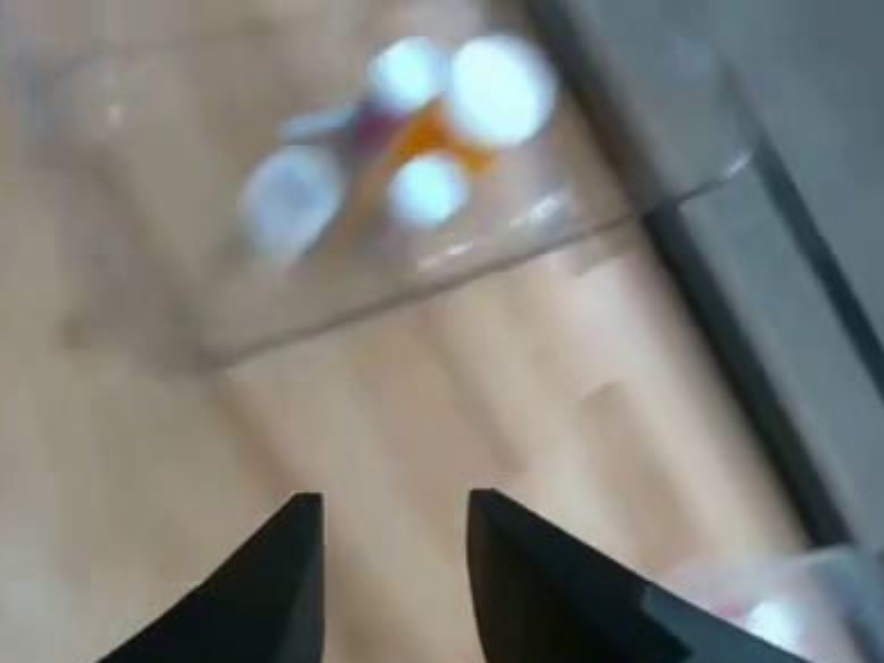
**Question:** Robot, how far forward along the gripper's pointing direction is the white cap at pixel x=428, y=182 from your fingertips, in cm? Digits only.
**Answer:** 20.9

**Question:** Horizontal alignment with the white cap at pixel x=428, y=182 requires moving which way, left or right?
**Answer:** right

